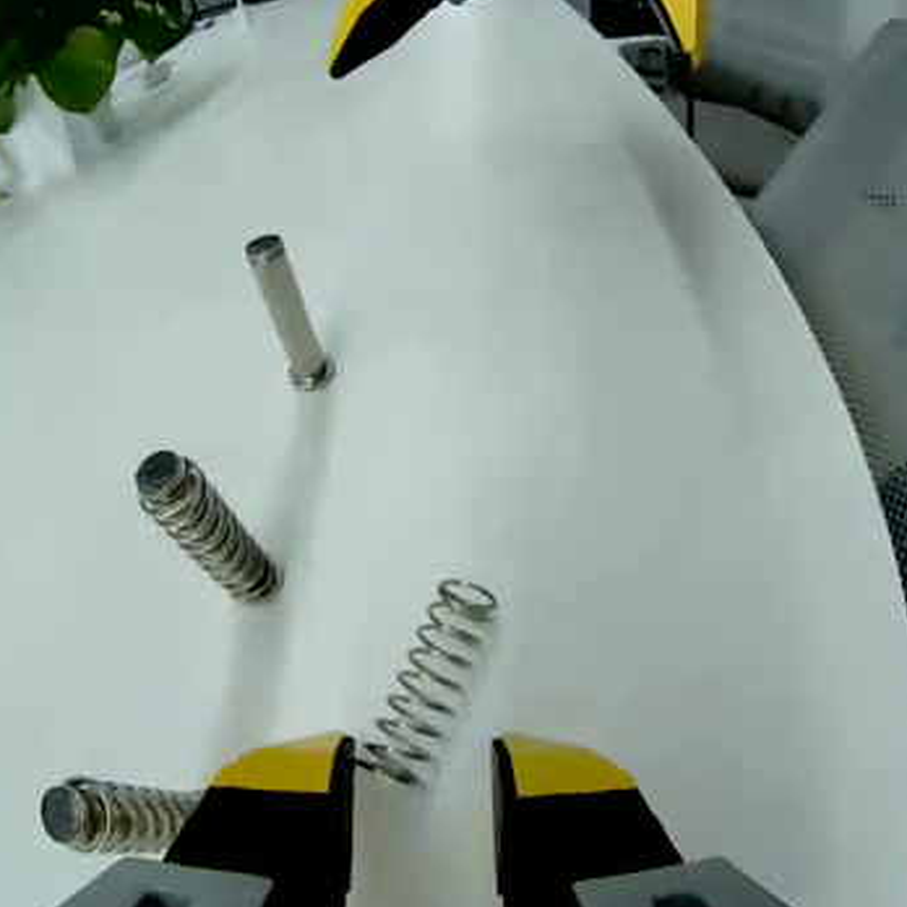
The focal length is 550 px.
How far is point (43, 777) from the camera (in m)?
0.13
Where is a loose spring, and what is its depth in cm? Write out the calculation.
Position in the image: (428, 676)
Edge pixels: (404, 668), (463, 696)
Apparent size = √((463 - 404)² + (696 - 668)²) = 65 px
Actual size ≈ 1.7 cm
Distance from the camera = focal length · actual size / apparent size = 550 · 1.7 / 65 = 14.4 cm
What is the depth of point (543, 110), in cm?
31.2
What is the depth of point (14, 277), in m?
0.30
